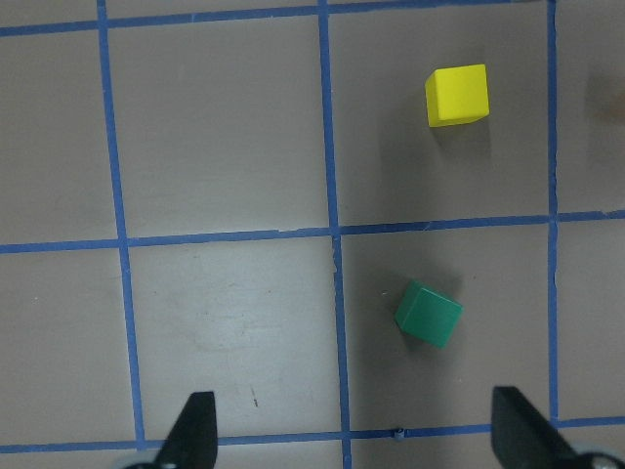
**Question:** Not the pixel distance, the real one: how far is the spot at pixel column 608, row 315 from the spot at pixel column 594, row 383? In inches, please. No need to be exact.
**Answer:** 3 inches

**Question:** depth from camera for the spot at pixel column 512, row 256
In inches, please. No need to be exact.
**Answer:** 20 inches

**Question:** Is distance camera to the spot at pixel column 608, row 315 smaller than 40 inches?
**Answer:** yes

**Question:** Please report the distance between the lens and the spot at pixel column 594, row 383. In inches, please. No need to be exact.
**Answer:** 20 inches

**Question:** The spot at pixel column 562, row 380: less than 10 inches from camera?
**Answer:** no

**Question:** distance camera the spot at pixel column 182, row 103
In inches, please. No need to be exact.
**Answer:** 20 inches

